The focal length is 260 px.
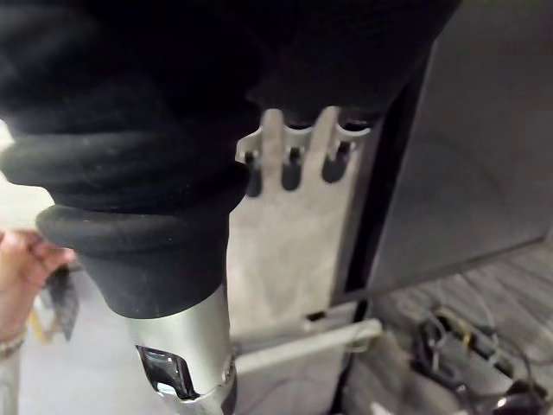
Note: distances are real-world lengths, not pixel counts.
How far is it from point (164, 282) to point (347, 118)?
106mm

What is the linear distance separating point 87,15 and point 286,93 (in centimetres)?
4.8

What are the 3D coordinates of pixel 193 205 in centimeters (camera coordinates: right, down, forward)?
(-1.9, -0.3, 6.2)

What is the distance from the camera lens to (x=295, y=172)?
16.9cm

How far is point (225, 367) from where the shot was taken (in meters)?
0.093

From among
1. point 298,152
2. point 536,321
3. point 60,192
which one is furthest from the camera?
point 536,321

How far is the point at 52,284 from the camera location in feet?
1.634

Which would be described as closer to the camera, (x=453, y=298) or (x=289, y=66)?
(x=289, y=66)

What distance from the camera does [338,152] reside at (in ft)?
0.513

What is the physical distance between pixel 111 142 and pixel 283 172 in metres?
0.127

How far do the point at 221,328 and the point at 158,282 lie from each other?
3.0 centimetres

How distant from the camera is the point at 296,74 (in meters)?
0.066

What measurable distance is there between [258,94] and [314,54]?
0.052 ft

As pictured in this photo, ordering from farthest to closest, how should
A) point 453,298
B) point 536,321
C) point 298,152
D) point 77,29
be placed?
point 453,298 > point 536,321 > point 298,152 > point 77,29

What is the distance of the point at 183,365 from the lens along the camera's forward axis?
0.080 m

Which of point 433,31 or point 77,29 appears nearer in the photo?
point 77,29

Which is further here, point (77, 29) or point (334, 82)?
point (334, 82)

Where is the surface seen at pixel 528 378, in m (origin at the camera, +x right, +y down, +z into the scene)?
(0.523, 0.327, 0.505)

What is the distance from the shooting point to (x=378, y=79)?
0.074 meters

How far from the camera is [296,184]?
0.182 meters

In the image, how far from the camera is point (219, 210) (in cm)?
6.8

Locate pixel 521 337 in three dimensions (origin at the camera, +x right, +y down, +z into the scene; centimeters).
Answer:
(50.9, 24.5, 51.2)
